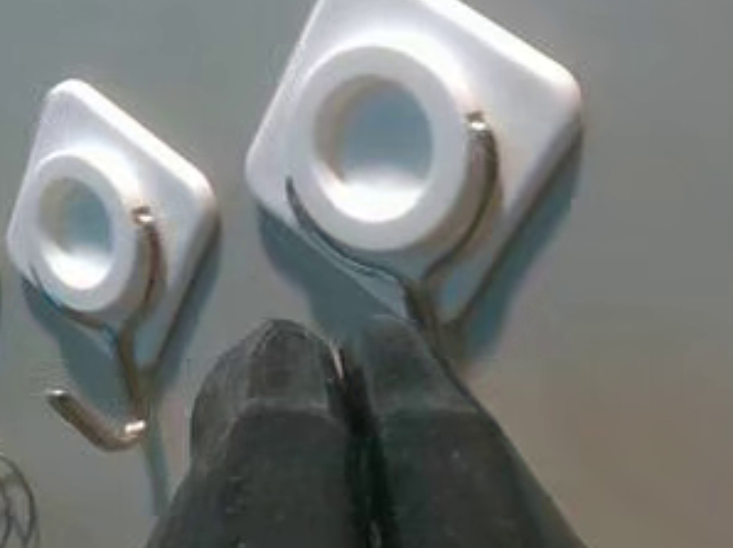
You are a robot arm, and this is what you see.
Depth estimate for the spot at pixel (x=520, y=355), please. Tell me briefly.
Depth: 14.4 centimetres.

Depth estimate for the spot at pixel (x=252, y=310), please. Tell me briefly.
Depth: 17.0 centimetres.

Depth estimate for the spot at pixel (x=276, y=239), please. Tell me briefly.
Depth: 16.4 centimetres.

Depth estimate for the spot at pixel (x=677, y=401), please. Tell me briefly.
Depth: 13.3 centimetres.

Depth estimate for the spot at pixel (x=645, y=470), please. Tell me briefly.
Depth: 13.7 centimetres.

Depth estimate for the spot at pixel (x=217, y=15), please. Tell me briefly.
Depth: 16.2 centimetres.

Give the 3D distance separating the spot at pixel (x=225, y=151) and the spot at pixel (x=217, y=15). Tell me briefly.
2.2 centimetres or so.

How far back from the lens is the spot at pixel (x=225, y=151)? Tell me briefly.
Around 16.6 centimetres.

